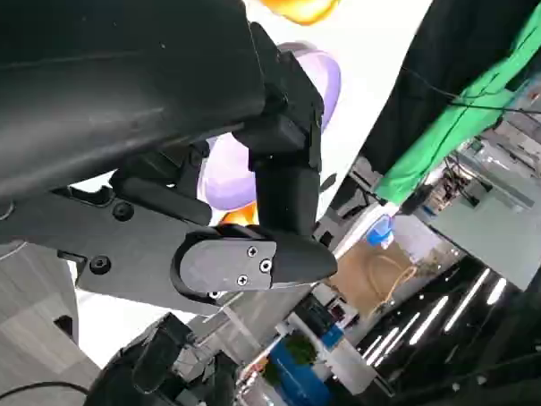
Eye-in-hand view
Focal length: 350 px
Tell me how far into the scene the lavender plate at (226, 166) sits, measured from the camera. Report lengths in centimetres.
38.4 cm
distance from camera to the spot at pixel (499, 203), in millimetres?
1308 mm
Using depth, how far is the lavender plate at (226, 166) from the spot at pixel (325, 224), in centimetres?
101.5 cm
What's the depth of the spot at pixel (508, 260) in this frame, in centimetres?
116.5 cm
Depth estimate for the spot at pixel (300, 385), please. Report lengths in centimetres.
540.4 cm
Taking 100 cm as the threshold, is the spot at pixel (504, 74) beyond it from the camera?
no
